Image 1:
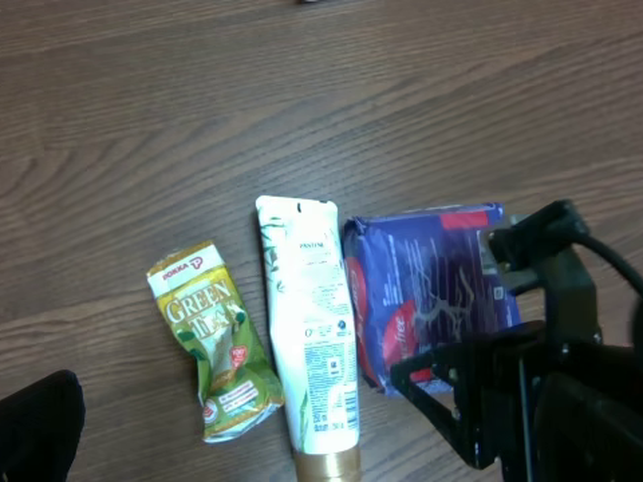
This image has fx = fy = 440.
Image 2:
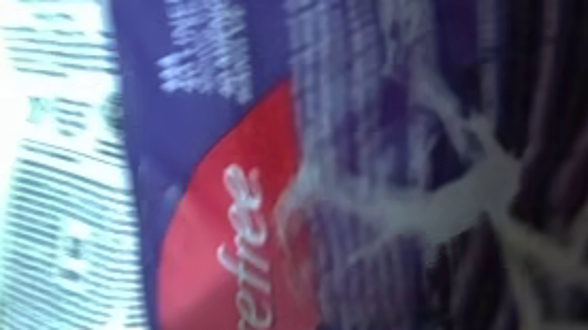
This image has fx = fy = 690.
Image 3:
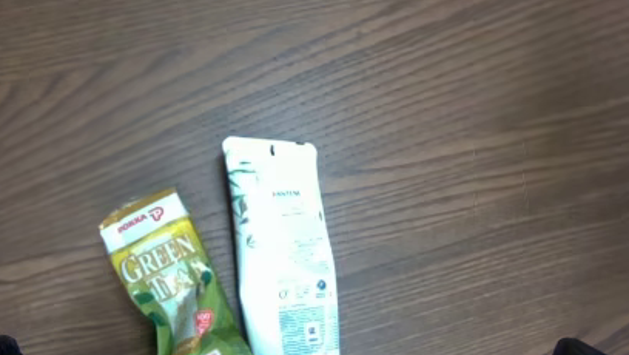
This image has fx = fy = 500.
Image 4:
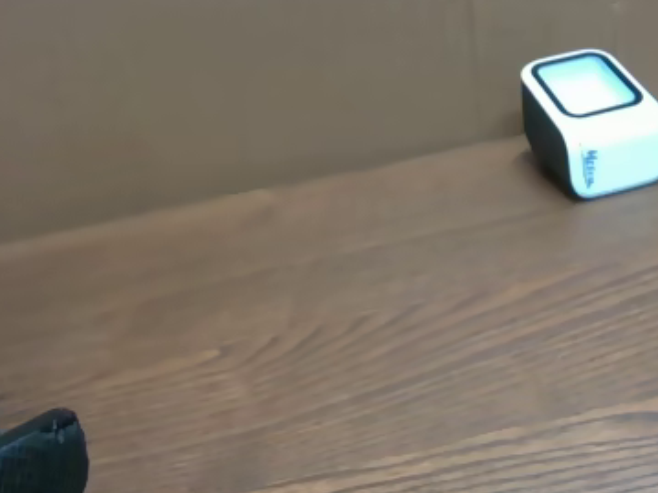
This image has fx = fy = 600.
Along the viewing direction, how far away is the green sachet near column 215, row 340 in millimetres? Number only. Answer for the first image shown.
293
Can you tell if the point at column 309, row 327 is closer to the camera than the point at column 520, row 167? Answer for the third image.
yep
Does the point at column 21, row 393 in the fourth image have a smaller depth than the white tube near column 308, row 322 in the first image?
nope
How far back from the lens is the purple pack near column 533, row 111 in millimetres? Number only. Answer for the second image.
80
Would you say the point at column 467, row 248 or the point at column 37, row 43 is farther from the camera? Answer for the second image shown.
point at column 37, row 43
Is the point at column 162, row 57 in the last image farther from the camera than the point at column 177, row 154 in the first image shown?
yep
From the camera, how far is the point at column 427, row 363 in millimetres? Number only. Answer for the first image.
262
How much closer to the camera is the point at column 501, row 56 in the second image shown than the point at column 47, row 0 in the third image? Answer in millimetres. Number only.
270
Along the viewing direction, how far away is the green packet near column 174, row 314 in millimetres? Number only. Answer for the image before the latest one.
288
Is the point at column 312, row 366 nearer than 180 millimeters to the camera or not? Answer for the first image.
nope
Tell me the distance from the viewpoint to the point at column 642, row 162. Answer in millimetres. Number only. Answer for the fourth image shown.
460
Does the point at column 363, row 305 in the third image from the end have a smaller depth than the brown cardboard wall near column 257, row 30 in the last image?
yep
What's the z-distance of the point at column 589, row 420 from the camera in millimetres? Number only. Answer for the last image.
291
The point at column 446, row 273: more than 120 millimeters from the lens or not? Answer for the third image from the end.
nope
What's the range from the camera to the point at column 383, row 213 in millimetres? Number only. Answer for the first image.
375
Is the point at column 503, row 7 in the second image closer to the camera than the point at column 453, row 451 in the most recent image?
yep
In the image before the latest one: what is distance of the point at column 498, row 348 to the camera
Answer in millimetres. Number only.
374
